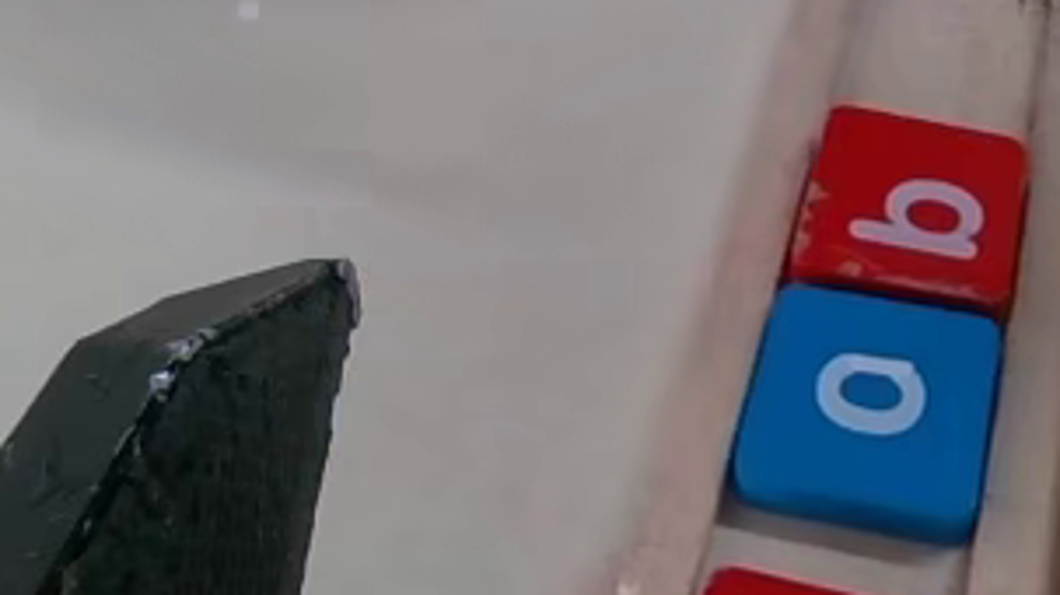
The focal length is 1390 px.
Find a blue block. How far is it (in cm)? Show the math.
Location: (865, 425)
Edges: (750, 389), (987, 435)
Size in pixels = √((987 - 750)² + (435 - 389)²) = 241 px
Physical size ≈ 3.1 cm
Depth = focal length × physical size / size in pixels = 1390 × 3.1 / 241 = 17.9 cm
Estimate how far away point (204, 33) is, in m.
0.229
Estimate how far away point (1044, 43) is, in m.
0.229
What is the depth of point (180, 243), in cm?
20.1
